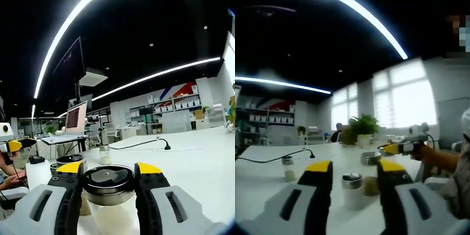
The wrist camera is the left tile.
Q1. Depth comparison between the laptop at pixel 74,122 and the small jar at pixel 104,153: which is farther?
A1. the laptop

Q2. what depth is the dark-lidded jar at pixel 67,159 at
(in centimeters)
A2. approximately 15.4 centimeters

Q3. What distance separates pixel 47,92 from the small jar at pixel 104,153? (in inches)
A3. approximately 194.9 inches

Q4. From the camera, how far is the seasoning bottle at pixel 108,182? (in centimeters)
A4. approximately 7.7 centimeters

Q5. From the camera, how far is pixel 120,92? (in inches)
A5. approximately 205.4 inches

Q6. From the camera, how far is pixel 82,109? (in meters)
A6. approximately 0.726 meters

